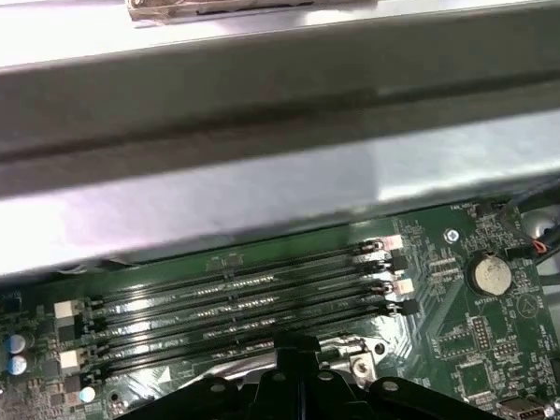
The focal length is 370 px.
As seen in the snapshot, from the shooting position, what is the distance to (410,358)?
0.186 metres

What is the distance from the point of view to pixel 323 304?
0.600 ft

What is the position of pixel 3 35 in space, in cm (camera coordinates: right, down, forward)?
(-15.4, -9.8, 20.1)

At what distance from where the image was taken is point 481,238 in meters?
0.201

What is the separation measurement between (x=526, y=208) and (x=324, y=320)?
145 millimetres

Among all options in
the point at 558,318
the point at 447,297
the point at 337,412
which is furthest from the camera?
the point at 558,318

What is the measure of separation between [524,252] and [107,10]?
0.904 feet

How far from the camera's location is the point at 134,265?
0.175m

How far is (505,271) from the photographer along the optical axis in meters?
0.193

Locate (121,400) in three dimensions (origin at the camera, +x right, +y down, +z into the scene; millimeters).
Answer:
(-73, 88, 167)

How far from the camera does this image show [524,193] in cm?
21.2

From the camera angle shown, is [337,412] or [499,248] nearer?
[337,412]

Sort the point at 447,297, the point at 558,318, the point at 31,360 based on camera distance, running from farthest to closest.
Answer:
1. the point at 558,318
2. the point at 447,297
3. the point at 31,360

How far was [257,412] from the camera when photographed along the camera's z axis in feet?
0.311

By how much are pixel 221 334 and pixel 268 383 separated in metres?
0.070

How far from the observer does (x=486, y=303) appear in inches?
7.70

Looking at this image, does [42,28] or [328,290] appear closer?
[328,290]

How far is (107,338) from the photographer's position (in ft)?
0.548

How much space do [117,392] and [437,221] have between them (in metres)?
0.180

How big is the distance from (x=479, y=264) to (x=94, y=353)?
19.0 cm

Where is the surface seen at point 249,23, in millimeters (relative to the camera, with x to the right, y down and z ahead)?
(-19, -115, 228)

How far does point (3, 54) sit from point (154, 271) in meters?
0.149

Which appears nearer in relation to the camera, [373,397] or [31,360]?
[373,397]
